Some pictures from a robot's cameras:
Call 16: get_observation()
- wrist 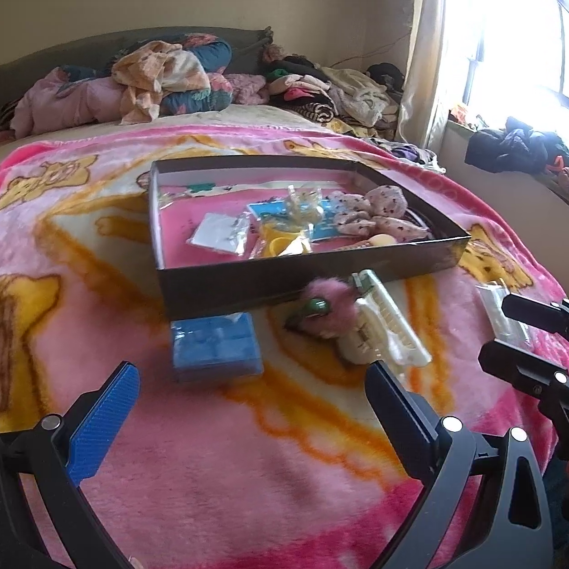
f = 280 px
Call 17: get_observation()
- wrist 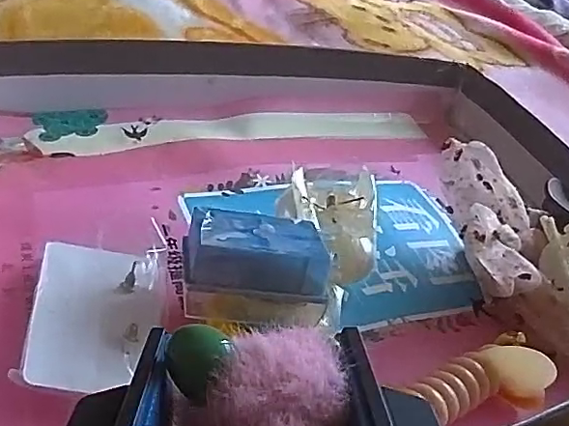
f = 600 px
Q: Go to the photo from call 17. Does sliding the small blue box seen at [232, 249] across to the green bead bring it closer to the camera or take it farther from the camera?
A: closer
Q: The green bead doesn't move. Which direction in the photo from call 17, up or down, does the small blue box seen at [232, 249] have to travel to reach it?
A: down
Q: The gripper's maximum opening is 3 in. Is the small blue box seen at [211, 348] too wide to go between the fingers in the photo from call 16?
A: no
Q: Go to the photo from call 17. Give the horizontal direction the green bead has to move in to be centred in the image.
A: right
